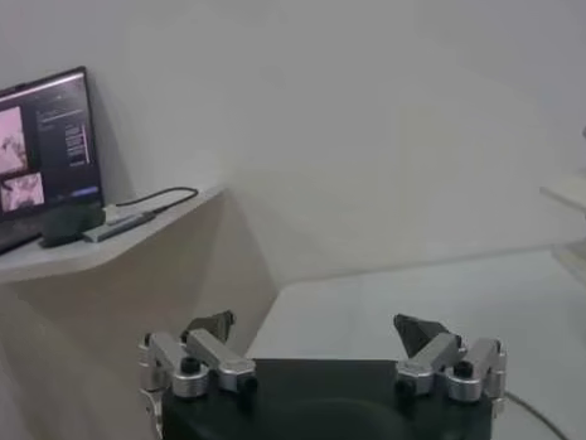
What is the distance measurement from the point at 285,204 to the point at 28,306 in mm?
647

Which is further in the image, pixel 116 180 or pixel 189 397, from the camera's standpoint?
pixel 116 180

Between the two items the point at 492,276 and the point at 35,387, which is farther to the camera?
the point at 35,387

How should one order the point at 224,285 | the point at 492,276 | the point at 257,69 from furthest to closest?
the point at 224,285
the point at 257,69
the point at 492,276

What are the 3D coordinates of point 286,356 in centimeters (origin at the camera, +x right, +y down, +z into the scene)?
(-0.8, 17.5, 53.5)

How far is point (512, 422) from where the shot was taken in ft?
1.166

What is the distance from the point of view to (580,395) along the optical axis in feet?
1.184

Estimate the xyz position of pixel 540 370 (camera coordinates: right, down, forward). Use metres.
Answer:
(0.244, 0.148, 0.402)

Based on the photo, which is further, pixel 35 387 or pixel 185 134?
pixel 35 387

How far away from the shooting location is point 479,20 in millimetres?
586

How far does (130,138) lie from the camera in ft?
2.499

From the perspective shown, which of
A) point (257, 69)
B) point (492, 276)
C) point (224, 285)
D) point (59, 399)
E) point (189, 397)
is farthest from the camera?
point (59, 399)

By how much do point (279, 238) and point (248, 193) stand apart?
9.6 centimetres

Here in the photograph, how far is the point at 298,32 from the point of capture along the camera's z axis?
25.52 inches

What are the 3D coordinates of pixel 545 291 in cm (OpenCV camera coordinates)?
(32.1, 9.1, 51.9)

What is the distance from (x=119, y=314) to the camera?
86.3cm

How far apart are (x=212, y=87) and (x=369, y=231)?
36.0 cm

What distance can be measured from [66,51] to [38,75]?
3.13 inches

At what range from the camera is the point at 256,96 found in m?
0.688

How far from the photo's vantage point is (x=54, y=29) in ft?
2.468

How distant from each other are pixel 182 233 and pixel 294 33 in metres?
0.404

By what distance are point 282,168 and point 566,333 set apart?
1.511 ft

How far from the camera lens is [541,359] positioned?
16.28 inches
